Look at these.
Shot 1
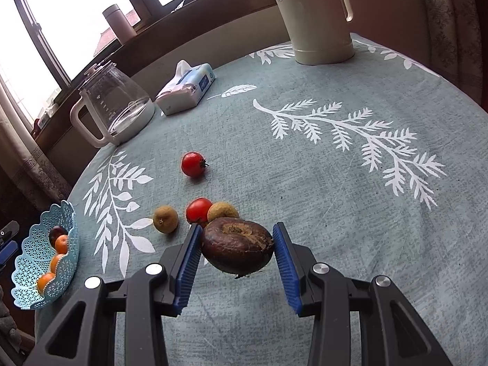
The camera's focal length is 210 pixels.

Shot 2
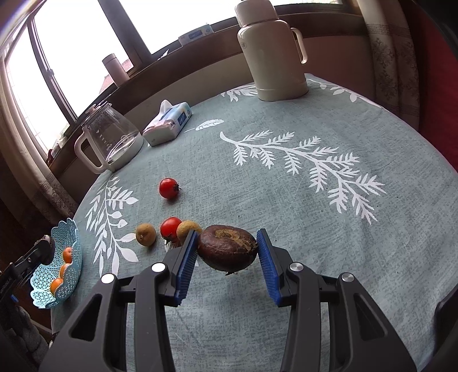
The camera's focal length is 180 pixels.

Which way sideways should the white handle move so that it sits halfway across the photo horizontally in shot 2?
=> left
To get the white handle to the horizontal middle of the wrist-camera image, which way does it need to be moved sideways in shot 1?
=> left
